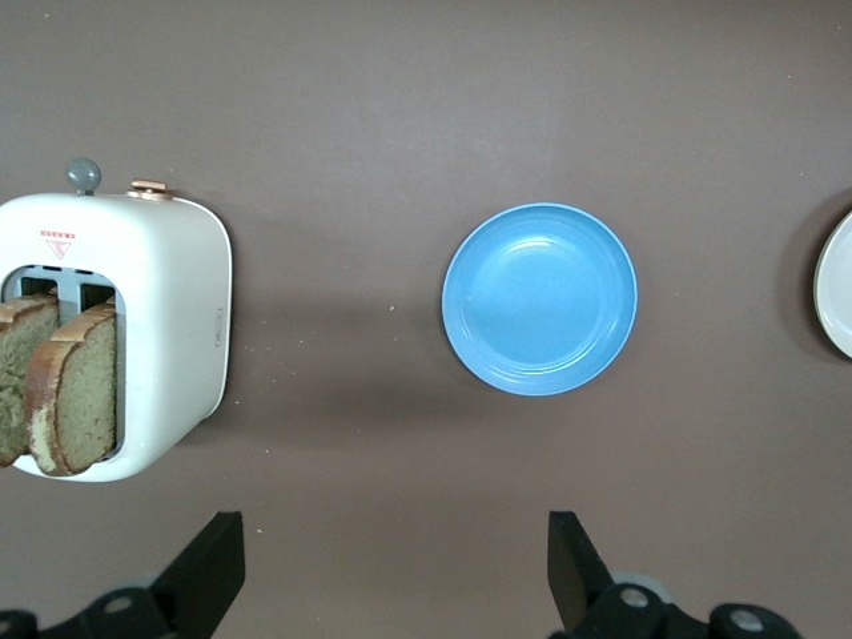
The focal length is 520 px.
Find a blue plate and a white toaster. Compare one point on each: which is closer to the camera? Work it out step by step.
Blue plate: at (539, 300), depth ≈ 54.0 cm
White toaster: at (161, 321), depth ≈ 39.0 cm
Compare the depths: 39.0 < 54.0
Answer: white toaster
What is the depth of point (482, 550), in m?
0.61
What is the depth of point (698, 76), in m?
0.51
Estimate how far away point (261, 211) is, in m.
0.52
